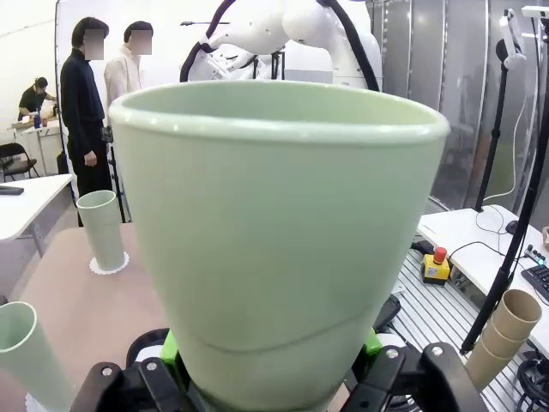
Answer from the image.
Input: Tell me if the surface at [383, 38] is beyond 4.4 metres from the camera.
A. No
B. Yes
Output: A
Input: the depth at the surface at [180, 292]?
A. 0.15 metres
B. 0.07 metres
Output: B
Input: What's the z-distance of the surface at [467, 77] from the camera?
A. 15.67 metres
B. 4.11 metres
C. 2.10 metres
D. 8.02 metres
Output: C
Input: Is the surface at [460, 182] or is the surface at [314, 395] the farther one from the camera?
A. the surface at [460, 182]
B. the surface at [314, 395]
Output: A
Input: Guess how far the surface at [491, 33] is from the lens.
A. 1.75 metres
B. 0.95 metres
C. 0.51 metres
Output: A
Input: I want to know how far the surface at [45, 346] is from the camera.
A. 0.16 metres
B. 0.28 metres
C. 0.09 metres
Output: B
